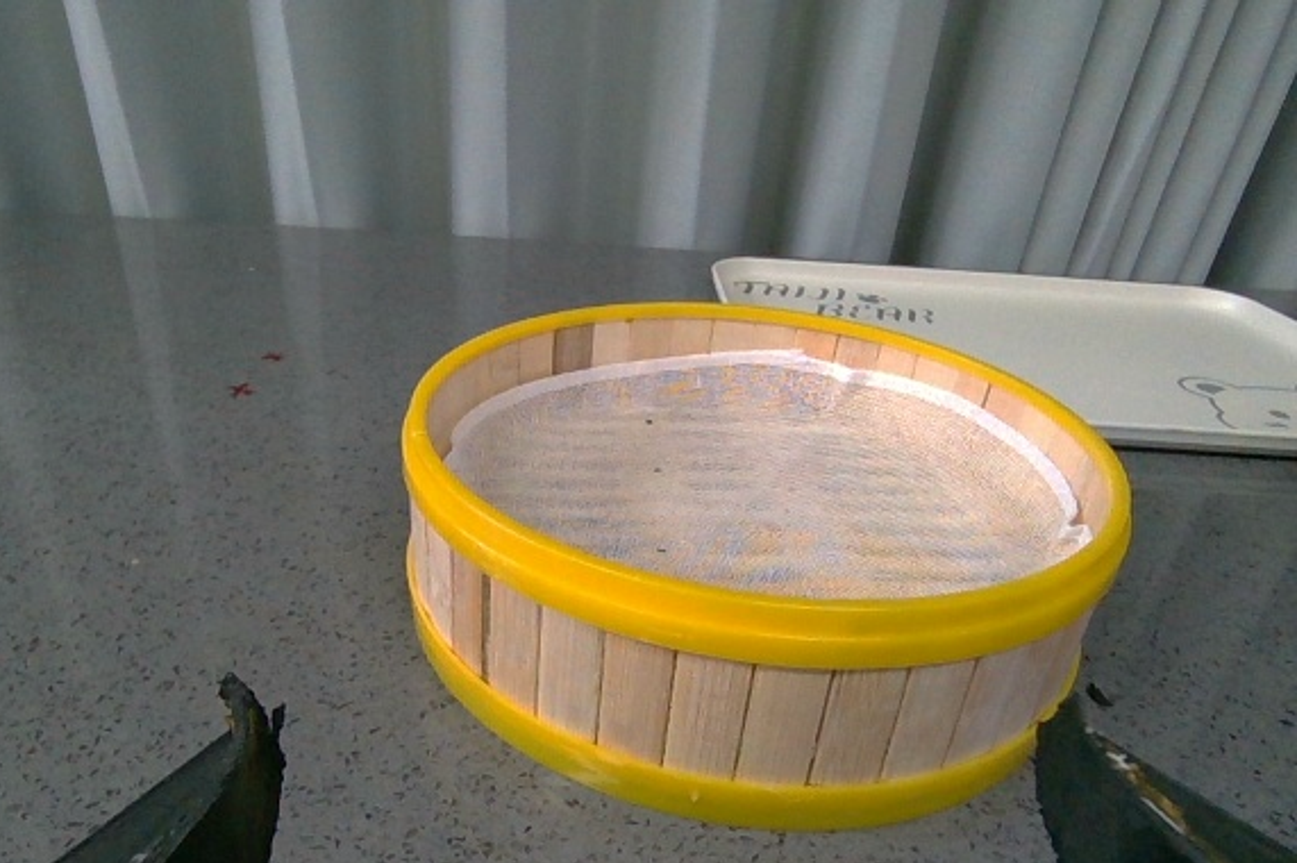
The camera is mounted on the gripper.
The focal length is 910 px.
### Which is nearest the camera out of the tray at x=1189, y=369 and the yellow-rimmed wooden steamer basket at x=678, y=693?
yellow-rimmed wooden steamer basket

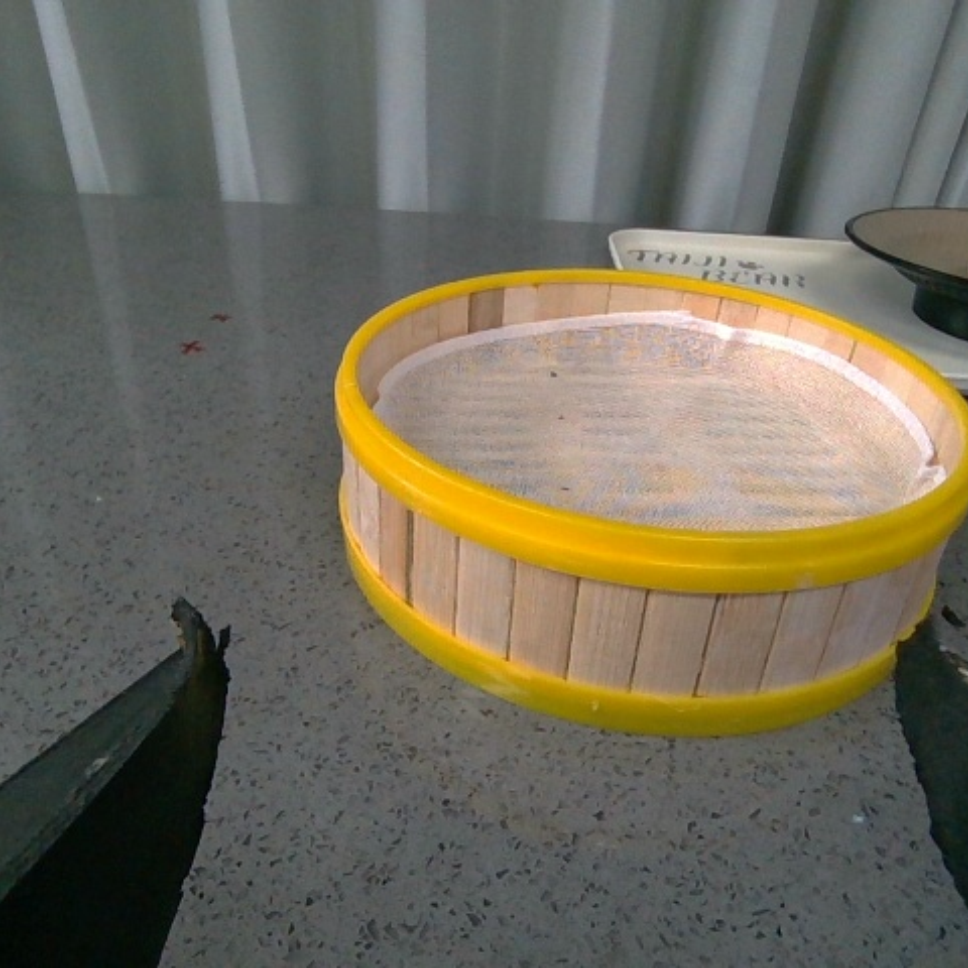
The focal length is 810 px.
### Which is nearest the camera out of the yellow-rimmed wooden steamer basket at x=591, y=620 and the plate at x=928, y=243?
yellow-rimmed wooden steamer basket

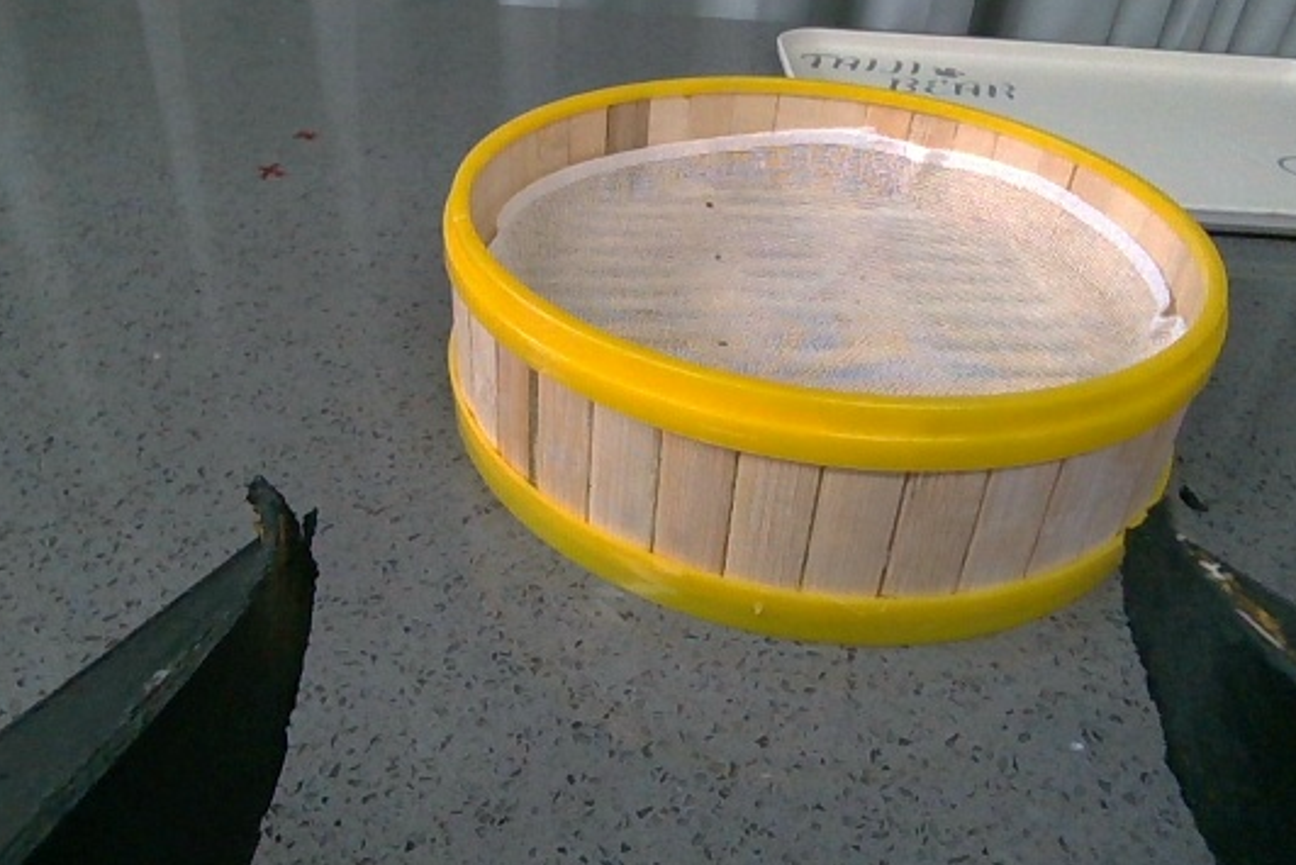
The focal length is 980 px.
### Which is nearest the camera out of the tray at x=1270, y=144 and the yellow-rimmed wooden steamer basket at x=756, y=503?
yellow-rimmed wooden steamer basket

